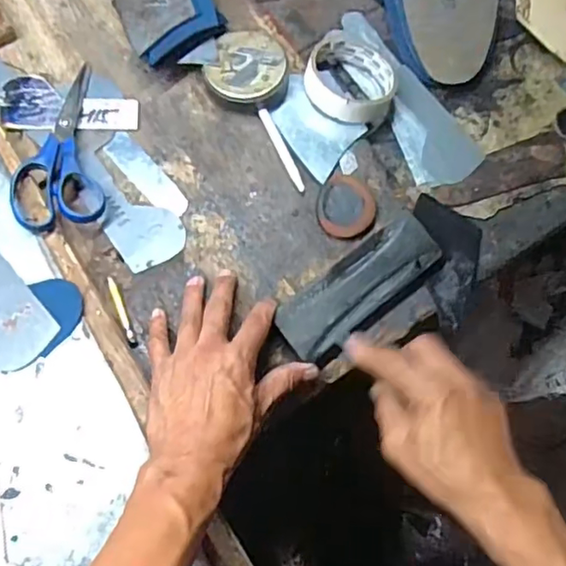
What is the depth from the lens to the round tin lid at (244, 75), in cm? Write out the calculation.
Edge pixels: (201, 70), (288, 70)
Physical span across the view ≈ 8.0 cm
Apparent span = 288 - 201 = 87 px
Focal length ≈ 570 px
Distance from the camera = focal length · physical span / apparent span = 570 · 8.0 / 87 = 52.4 cm
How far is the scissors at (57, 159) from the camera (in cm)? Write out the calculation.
Edge pixels: (82, 66), (100, 217)
Physical span across the view ≈ 13.2 cm
Apparent span = √((100 - 82)² + (217 - 66)²) = 152 px
Distance from the camera = focal length · physical span / apparent span = 570 · 13.2 / 152 = 49.5 cm
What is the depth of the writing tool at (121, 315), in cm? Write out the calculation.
Edge pixels: (109, 276), (134, 347)
Physical span across the view ≈ 6.2 cm
Apparent span = √((134 - 109)² + (347 - 276)²) = 75 px
Distance from the camera = focal length · physical span / apparent span = 570 · 6.2 / 75 = 47.1 cm
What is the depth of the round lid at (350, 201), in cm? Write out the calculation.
Edge pixels: (345, 175), (345, 239)
Physical span across the view ≈ 5.6 cm
Apparent span = 239 - 175 = 64 px
Distance from the camera = focal length · physical span / apparent span = 570 · 5.6 / 64 = 49.9 cm
